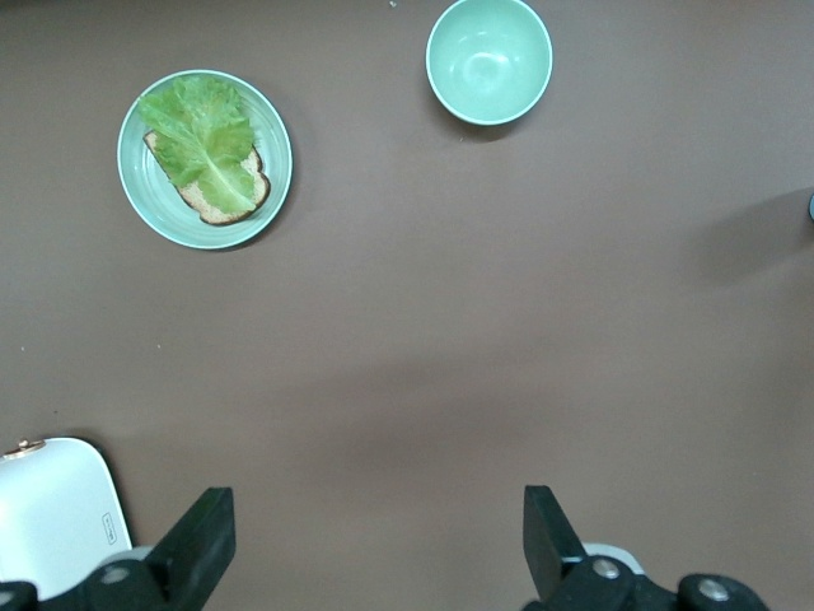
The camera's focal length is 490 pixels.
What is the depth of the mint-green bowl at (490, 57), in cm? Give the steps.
Real span ≈ 13.5 cm
Edges: (426, 62), (552, 62)
Span in the image = 552 - 426 = 126 px
Depth = focal length × real span / span in the image = 490 × 13.5 / 126 = 52.5 cm
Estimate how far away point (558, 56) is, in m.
0.568
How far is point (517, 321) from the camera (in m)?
0.607
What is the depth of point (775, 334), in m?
0.610
